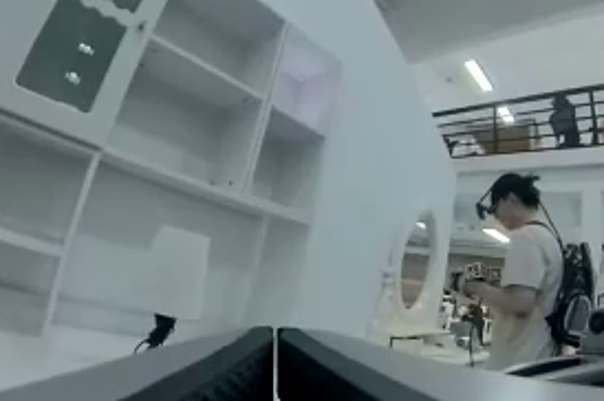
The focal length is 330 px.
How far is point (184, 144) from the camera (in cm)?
107.9
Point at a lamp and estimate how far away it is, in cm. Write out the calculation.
Pixel: (175, 274)
Opposite edges: (145, 287), (204, 293)
Apparent size = √((204 − 145)² + (293 − 287)²) = 59 px
Real size ≈ 12.0 cm
Depth = focal length × real size / apparent size = 330 × 12.0 / 59 = 67.1 cm
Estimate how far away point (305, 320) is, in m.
1.309
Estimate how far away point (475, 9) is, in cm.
437.1
